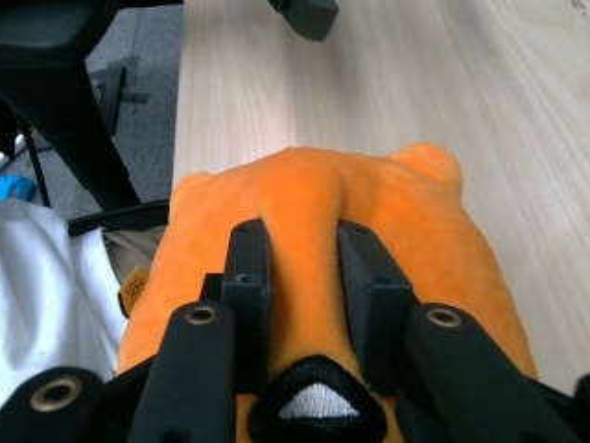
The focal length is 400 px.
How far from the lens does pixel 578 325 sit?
182mm

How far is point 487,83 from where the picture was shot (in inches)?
9.74

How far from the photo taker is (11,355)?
0.233m

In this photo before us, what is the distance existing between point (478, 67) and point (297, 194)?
0.207 m

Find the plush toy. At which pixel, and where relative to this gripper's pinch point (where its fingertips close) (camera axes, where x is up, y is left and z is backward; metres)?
(423, 229), offset (0.004, -0.033, 0.009)

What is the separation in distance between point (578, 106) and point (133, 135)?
4.027 ft

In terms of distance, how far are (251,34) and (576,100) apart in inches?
8.48

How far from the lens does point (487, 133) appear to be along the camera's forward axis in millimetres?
232

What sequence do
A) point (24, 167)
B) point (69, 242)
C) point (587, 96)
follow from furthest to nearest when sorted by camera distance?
point (24, 167) → point (69, 242) → point (587, 96)

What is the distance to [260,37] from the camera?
303 millimetres

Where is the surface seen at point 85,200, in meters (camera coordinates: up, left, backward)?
(0.064, 0.627, -1.146)

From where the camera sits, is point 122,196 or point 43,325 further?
point 122,196

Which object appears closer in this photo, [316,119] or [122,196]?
[316,119]

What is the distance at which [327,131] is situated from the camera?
0.825ft

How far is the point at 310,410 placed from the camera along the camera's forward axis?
68 mm

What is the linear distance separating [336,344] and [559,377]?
0.474 feet

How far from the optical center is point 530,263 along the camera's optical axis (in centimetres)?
19.7

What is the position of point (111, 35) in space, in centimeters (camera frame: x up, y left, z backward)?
(72.5, 71.7, -150.0)
